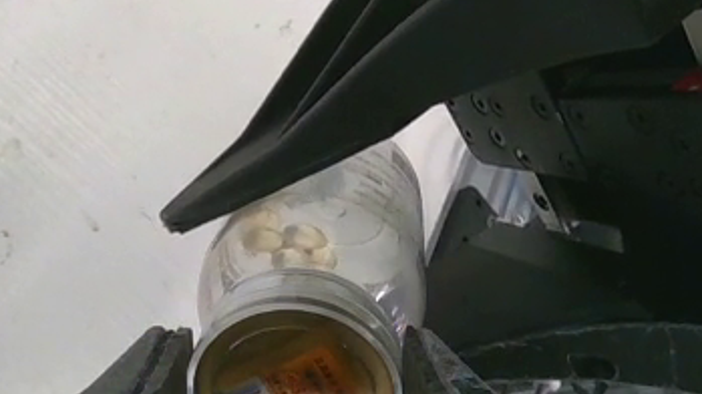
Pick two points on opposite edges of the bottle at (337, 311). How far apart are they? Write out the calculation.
True size ≈ 4.6 cm
Edge pixels: (200, 296), (419, 321)
Size in pixels = √((419 - 200)² + (321 - 296)²) = 220 px
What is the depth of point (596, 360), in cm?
16.6
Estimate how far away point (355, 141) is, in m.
0.16
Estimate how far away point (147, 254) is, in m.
0.38
